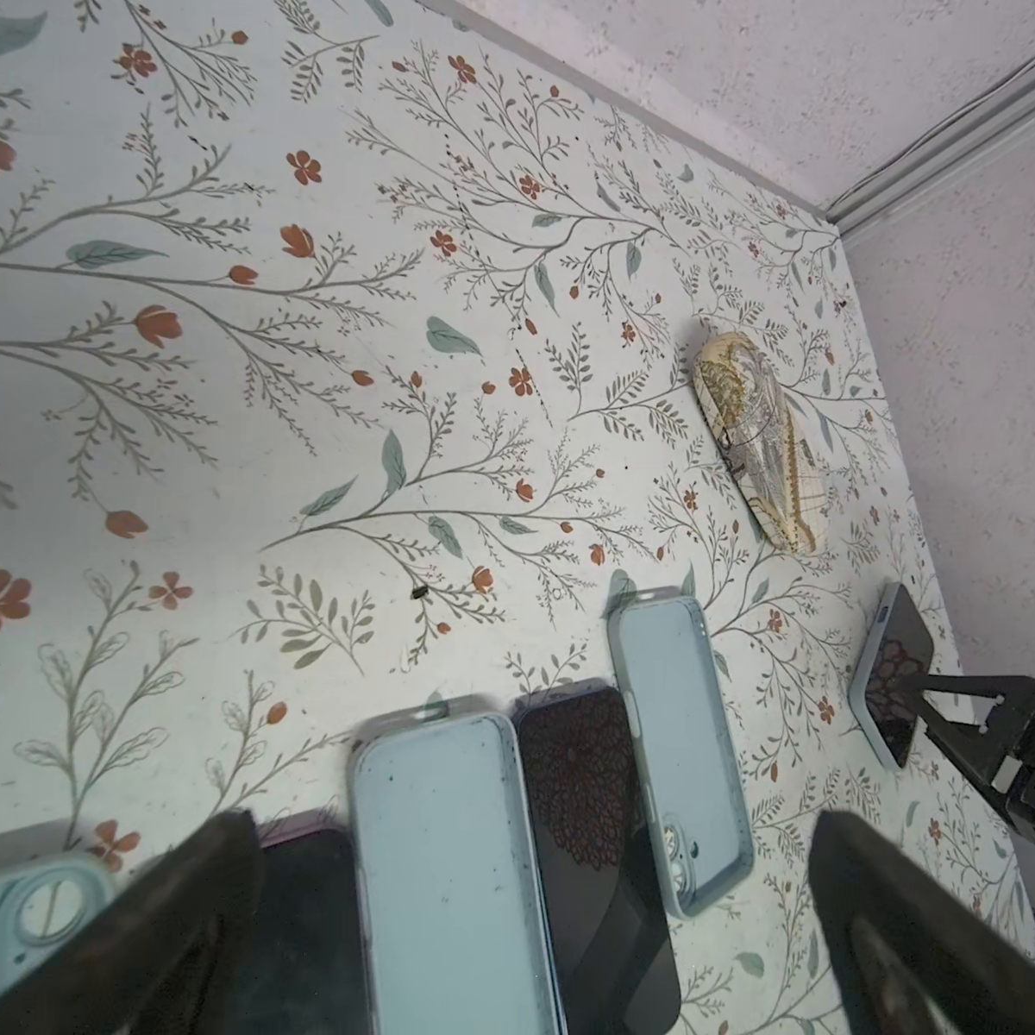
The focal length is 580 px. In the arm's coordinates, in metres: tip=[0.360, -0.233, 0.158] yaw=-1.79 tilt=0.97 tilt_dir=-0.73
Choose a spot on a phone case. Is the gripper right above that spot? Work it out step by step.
Phone case: pixel (655, 630)
Going straight down, the gripper lands at: (307, 780)
Gap right in the image ~ 0.180 m
Gap up in the image ~ 0.064 m
Image right, in the arm's axes = (cos(yaw), sin(yaw)) = (cos(-1.79), sin(-1.79)) = (-0.217, -0.976)
Image up, in the arm's axes = (-sin(yaw), cos(yaw)) = (0.976, -0.217)
Move = gap right * image right + gap up * image up = 0.180 * (-0.217, -0.976) + 0.064 * (0.976, -0.217) = (0.023, -0.190) m
New position = tip + move = (0.360, -0.233) + (0.023, -0.190) = (0.383, -0.423) m
Distance to move = sqrt(0.023**2 + (-0.190)**2) = 0.191 m
Lined up (within 0.02 m)? 0.191 >= 0.02, so no
